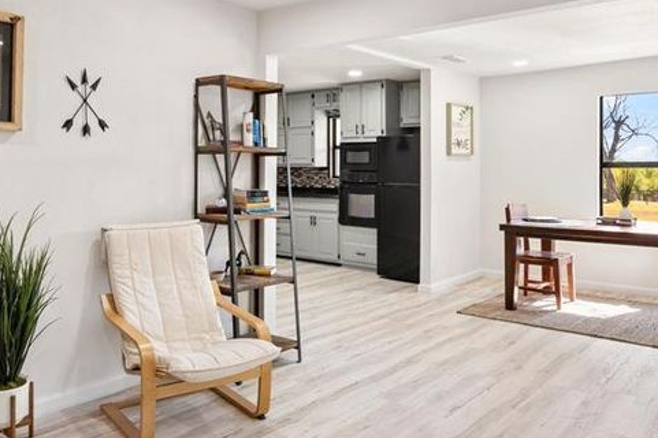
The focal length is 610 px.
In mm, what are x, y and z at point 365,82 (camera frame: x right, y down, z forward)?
(432, -1630, 7182)

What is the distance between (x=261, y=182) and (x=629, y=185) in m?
4.15

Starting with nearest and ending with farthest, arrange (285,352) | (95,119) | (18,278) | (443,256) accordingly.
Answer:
(18,278)
(95,119)
(285,352)
(443,256)

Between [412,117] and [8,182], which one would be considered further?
[412,117]

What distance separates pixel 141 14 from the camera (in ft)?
11.3

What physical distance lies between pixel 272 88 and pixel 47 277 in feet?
6.09

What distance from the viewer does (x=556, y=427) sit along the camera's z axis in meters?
3.11

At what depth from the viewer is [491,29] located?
15.3 feet

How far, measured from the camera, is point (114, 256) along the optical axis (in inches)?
125

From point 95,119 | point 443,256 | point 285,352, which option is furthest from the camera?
point 443,256

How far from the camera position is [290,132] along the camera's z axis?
8.09m

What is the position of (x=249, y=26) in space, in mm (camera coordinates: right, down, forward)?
(-559, -1353, 4162)

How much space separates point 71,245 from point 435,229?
3.98m

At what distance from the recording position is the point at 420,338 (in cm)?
464

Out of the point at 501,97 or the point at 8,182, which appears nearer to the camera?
the point at 8,182

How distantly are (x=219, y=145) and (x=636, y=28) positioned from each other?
337 cm

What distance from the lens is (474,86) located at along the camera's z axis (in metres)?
7.03

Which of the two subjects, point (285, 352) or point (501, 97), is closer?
point (285, 352)

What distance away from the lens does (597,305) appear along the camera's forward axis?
575 centimetres

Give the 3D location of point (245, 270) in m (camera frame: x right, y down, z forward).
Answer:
(-0.54, 0.32, 3.91)

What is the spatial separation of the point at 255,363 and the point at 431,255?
3644mm

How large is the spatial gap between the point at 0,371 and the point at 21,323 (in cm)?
23

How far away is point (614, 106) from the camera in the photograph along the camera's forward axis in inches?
253
